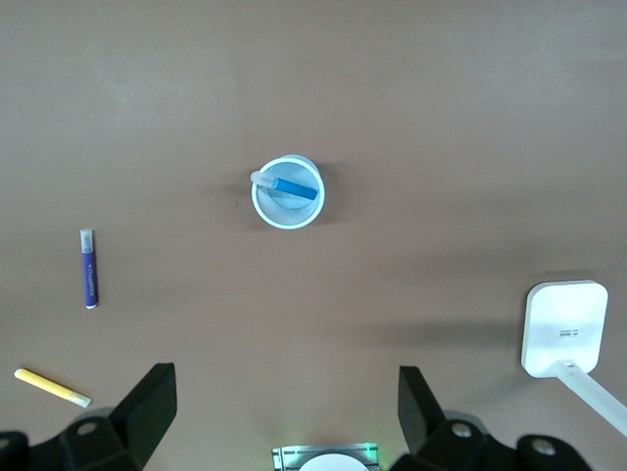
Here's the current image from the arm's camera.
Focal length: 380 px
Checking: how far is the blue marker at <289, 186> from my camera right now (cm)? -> roughly 50 centimeters
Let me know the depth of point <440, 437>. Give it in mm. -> roughly 102 millimeters
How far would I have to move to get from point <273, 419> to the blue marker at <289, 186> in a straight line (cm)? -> roughly 44 centimeters
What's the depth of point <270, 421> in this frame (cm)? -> roughly 68 centimeters
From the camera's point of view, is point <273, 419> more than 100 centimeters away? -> no
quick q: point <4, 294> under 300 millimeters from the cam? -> no
